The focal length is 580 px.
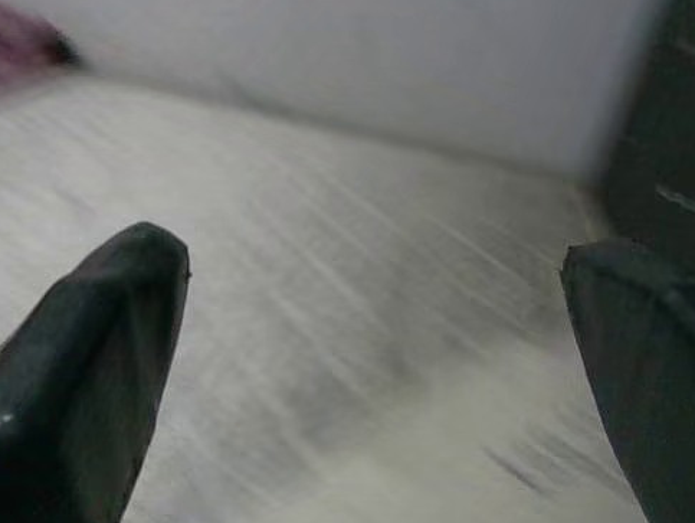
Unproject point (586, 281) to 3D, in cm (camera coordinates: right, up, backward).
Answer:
(3.8, -0.3, -9.5)

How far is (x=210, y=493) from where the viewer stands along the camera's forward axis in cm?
52.0

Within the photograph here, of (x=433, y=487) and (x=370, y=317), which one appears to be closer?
(x=433, y=487)

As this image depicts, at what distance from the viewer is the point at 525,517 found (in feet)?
1.23

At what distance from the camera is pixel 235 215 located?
0.91 meters

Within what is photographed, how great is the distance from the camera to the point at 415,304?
2.615ft

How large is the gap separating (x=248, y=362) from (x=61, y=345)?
2.009 ft

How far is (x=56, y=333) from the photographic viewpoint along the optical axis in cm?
6.4

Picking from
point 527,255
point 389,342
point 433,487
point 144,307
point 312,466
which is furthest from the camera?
point 527,255

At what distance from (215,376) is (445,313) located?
32.1 cm

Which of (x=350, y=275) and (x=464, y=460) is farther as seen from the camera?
(x=350, y=275)

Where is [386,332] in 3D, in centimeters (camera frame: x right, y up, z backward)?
(4.8, -8.8, -74.3)

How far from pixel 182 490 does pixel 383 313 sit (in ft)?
1.13

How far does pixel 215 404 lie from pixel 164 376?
0.54 m

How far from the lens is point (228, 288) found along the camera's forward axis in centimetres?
76.2

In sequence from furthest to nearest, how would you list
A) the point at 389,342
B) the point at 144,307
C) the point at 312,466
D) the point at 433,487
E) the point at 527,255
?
the point at 527,255 → the point at 389,342 → the point at 312,466 → the point at 433,487 → the point at 144,307

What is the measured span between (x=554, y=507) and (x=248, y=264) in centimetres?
53.1

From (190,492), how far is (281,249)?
1.315ft

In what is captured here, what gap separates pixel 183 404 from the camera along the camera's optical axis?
1.954 ft

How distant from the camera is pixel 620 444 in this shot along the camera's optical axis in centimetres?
8.7

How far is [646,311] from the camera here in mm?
77

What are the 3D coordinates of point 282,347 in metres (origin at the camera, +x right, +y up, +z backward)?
(-0.076, -0.100, -0.687)

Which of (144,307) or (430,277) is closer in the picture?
(144,307)
